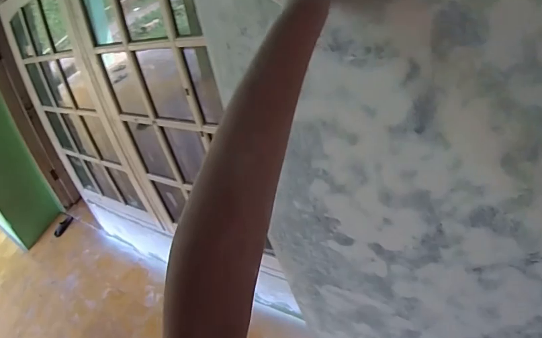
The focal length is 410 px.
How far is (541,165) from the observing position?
1.043 feet

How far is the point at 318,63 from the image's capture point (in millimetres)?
404

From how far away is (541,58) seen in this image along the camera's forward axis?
26.6 cm

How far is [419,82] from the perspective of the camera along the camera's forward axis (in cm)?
34.7

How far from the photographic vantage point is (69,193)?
12.073ft

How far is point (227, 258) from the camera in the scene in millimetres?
270

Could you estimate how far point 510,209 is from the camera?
36.7 cm

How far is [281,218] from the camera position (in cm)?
60.3

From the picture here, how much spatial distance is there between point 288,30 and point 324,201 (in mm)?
281

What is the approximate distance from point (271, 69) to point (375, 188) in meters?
0.23

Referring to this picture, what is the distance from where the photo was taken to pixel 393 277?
0.55 meters

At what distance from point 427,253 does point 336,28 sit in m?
0.30

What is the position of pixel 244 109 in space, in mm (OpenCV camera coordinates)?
(-19, -40, 283)

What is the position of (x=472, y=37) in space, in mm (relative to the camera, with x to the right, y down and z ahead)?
(154, -111, 292)

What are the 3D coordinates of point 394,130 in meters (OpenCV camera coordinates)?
(0.120, -0.039, 0.395)
